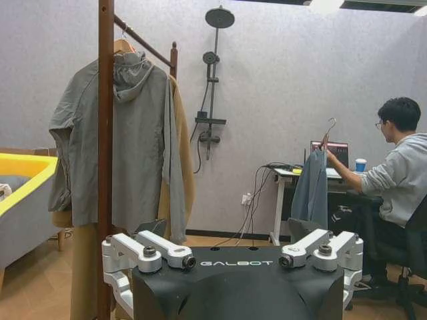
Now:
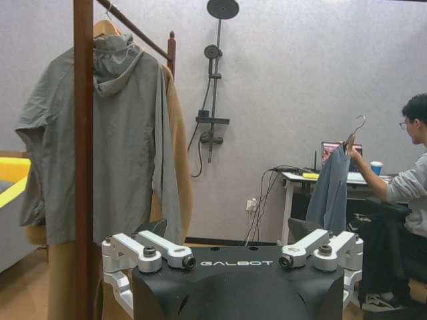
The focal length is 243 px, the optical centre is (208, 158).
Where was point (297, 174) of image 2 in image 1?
[288, 170]
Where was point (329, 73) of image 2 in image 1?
[318, 77]
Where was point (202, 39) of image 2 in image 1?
[201, 46]
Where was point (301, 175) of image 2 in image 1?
[291, 170]
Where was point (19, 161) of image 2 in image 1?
[33, 158]
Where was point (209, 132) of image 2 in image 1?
[207, 131]
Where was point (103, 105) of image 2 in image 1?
[120, 109]
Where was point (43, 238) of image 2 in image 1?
[68, 221]
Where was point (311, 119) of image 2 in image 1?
[301, 120]
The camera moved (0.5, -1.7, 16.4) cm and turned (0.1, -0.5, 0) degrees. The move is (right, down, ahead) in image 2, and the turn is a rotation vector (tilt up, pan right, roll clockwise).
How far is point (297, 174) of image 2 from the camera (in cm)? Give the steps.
Same point in image 1: (288, 170)
Lens distortion: small
Corrected for the turn = (288, 170) rotated by (-0.1, 0.5, 0) degrees = (290, 170)
Shift in x = 290 - 297 = -7 px, too small to triangulate
Depth ≈ 180.8 cm
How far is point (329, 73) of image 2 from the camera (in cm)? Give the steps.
Same point in image 1: (318, 77)
Lens distortion: small
Corrected for the turn = (318, 77) rotated by (-0.1, 0.5, 0) degrees = (321, 77)
Shift in x = 321 - 329 = -8 px, too small to triangulate
Depth ≈ 201.1 cm
